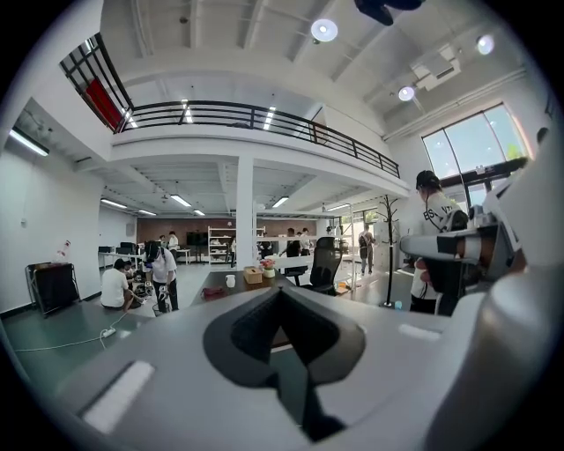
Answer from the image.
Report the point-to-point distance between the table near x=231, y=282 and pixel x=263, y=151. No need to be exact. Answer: 1.8 meters
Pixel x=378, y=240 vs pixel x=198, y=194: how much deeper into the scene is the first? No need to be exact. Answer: 0.7 meters
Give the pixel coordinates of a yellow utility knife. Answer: yellow utility knife not found
